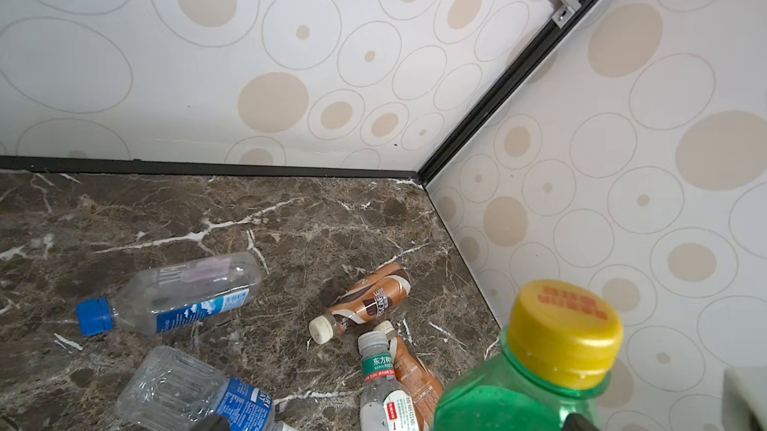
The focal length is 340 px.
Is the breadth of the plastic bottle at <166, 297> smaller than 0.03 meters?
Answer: Nope
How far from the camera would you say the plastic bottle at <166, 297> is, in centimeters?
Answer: 33.3 centimeters
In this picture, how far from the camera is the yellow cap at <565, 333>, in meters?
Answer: 0.089 meters
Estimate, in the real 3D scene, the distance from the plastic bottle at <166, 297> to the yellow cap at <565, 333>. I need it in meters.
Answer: 0.364 meters
